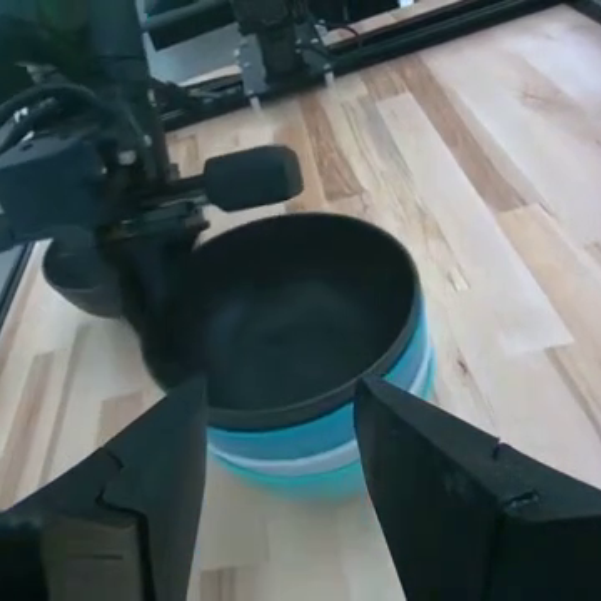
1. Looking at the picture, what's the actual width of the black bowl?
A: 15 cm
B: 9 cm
A
